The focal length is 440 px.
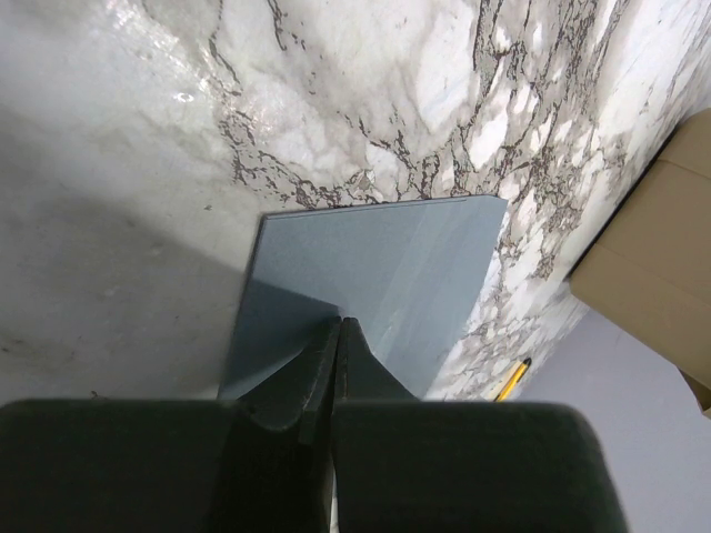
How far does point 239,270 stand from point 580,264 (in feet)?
1.34

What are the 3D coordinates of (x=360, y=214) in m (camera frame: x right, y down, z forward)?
(0.000, -0.016, 0.123)

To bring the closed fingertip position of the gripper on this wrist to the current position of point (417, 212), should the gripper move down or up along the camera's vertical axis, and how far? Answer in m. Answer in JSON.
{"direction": "up", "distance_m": 0.039}

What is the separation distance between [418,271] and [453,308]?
0.07 m

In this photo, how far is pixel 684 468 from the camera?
2.488 feet

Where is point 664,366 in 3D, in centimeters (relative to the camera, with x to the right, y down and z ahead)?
(57.2, 17.8, 80.6)

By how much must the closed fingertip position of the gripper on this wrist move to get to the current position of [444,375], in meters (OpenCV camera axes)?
(0.069, 0.056, 0.165)

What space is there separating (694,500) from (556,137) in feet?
2.83

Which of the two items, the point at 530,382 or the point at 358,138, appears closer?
the point at 358,138

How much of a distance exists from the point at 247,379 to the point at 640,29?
8.83 inches

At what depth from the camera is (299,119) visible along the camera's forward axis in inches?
3.55

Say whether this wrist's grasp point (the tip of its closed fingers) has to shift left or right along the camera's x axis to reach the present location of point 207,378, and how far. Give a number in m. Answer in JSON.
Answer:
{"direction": "left", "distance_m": 0.035}

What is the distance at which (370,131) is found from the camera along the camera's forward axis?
0.353ft

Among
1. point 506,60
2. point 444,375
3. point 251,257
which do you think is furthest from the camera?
point 444,375

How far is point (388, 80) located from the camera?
102mm

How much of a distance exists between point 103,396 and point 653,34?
273 millimetres

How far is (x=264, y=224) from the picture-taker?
0.10 m

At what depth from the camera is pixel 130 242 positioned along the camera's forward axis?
0.261ft

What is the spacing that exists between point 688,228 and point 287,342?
394 mm

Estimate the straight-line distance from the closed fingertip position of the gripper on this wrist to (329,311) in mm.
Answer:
9

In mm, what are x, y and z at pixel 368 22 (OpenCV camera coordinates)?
(2, -51, 88)

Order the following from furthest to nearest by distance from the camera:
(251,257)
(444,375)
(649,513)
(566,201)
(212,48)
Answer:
1. (649,513)
2. (444,375)
3. (566,201)
4. (251,257)
5. (212,48)

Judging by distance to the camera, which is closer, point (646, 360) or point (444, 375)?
point (444, 375)

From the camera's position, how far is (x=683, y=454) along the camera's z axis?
2.504ft

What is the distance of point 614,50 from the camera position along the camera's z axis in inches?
7.39

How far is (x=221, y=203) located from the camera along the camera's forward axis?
89mm
